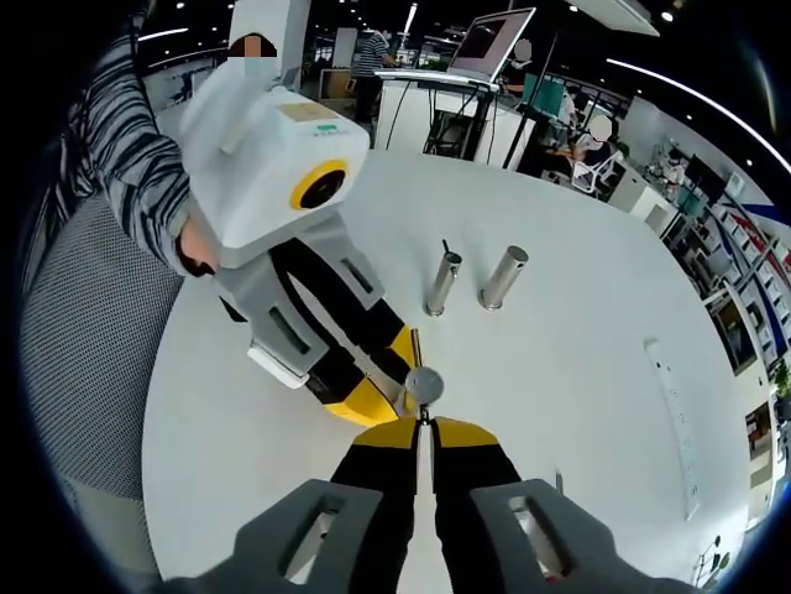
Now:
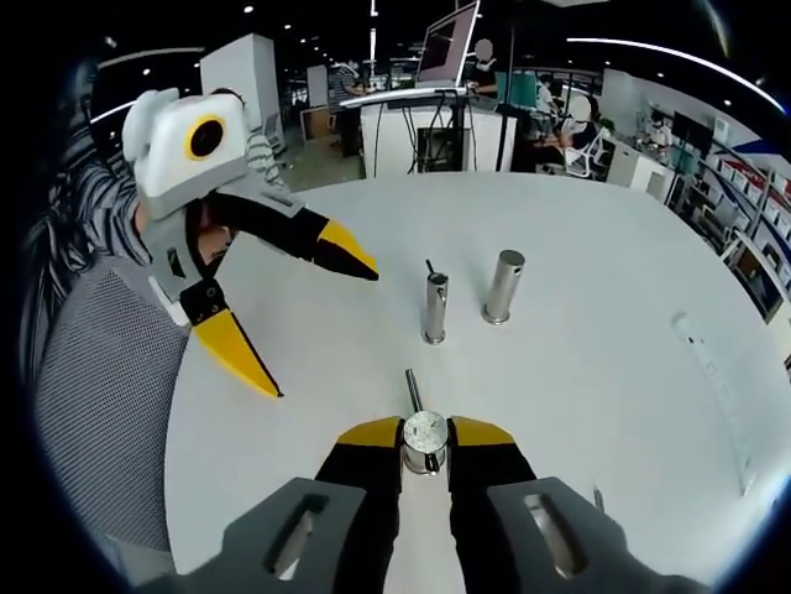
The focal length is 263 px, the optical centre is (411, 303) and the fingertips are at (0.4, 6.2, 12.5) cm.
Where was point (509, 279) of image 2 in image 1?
[511, 272]
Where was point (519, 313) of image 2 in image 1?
[511, 304]
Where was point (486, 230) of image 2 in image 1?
[494, 223]
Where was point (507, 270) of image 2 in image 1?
[511, 263]
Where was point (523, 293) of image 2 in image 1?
[518, 287]
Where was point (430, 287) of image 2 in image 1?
[444, 264]
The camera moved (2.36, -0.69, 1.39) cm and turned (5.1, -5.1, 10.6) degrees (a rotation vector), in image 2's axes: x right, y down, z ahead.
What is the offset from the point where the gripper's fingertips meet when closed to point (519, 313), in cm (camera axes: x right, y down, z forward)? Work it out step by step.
Match in image 1: (511, 304)
Lens distortion: small
Without the rotation = (511, 304) rotated by (-5.1, 5.1, -10.6) degrees = (539, 306)
Disparity in x = 539 - 519 = 20 px
Pixels from centre = 539 - 411 = 128 px
Depth = (focal length * move right - pixels from centre * move ahead) / disparity = (263 * 2.36 - 128 * 1.39) / 20 = (620.68 - 177.92) / 20 = 442.76 / 20 = 22.1 cm
Right of the camera: about 9.7 cm
Down from the camera: about 0.9 cm
From the fingertips = (right, down, depth) - fingertips = (9.7, 0.9, 22.1) - (0.4, 6.2, 12.5) = (9.3, -5.3, 9.6) cm
Would the fingertips close on that exact spot? no
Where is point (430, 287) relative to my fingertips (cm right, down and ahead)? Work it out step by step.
Match in image 1: (444, 264)
Lens distortion: small
Without the rotation = (444, 264) rotated by (-5.1, 5.1, -10.6) degrees = (462, 280)
Disparity in x = 462 - 430 = 32 px
Pixels from centre = 462 - 411 = 51 px
Depth = (focal length * move right - pixels from centre * move ahead) / disparity = (263 * 2.36 - 51 * 1.39) / 32 = (620.68 - 70.89) / 32 = 549.79 / 32 = 17.2 cm
Right of the camera = (x - centre x) * depth / focal length = (430 - 411) * 17.2 / 263 = 1.2 cm
Down from the camera = (y - centre y) * depth / focal length = (287 - 303) * 17.2 / 263 = -1.0 cm
From the fingertips = (right, down, depth) - fingertips = (1.2, -1.0, 17.2) - (0.4, 6.2, 12.5) = (0.8, -7.2, 4.7) cm
Would the fingertips close on that exact spot? no
